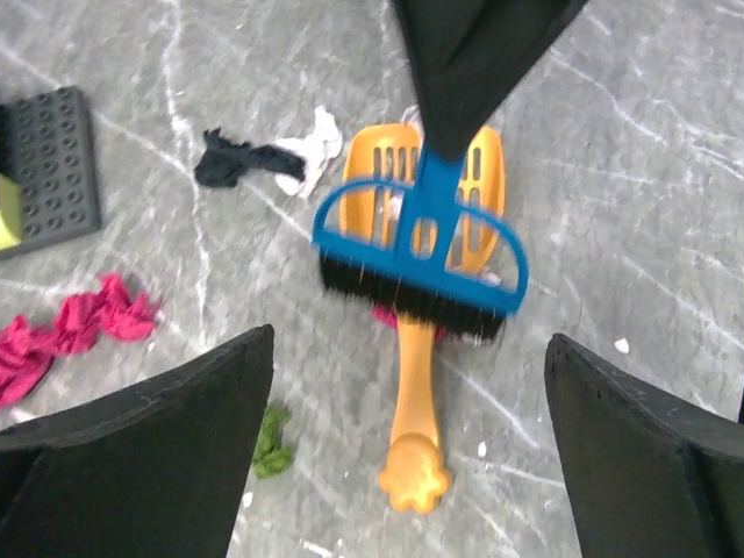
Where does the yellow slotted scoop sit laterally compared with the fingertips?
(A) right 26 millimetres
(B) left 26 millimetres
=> B
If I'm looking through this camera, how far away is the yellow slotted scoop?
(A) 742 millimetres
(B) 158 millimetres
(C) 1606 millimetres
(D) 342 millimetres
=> D
